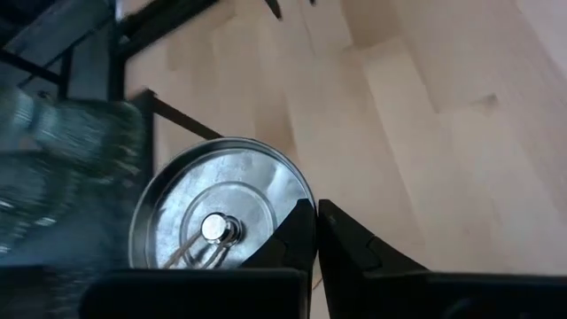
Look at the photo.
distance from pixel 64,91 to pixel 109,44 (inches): 95
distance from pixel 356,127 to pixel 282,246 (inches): 10
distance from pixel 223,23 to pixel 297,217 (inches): 17
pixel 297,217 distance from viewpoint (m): 0.09
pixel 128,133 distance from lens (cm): 22
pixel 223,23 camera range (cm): 43
